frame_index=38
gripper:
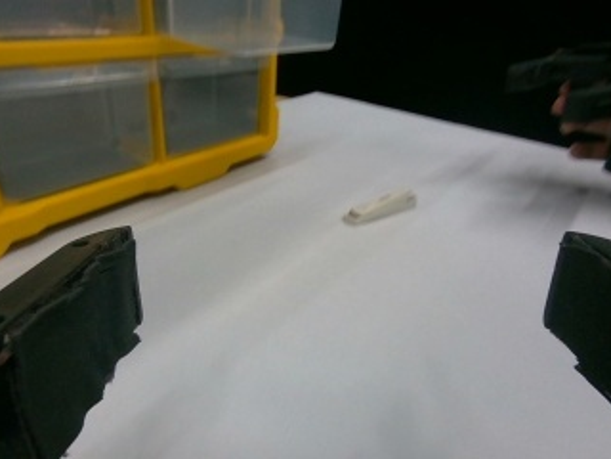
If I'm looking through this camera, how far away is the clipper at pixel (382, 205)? 34.0 centimeters
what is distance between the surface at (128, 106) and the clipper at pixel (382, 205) 20.9 centimeters
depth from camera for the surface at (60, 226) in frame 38 29.2 centimeters
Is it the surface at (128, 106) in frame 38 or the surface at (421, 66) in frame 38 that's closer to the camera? the surface at (128, 106) in frame 38
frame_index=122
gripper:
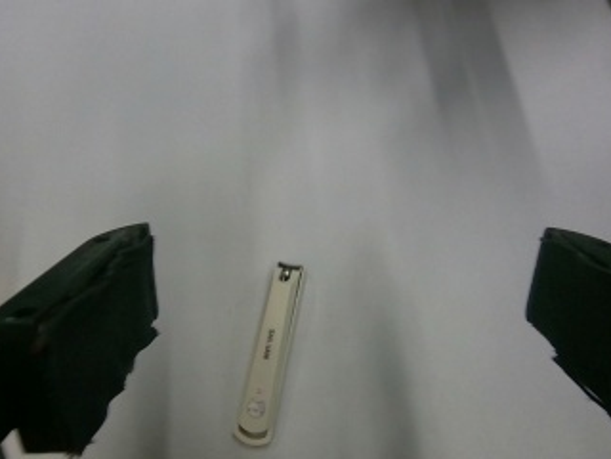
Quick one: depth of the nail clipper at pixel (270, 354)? 17.0 centimeters
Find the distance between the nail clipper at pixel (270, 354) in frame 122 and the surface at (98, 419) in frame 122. 10.4 centimeters
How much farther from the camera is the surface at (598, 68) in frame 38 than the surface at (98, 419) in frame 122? 29.1 centimeters
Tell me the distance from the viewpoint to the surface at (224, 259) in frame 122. 19.3 centimeters
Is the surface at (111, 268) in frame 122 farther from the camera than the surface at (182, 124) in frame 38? no
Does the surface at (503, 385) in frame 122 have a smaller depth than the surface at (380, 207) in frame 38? yes
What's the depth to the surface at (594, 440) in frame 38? 18.0 centimeters
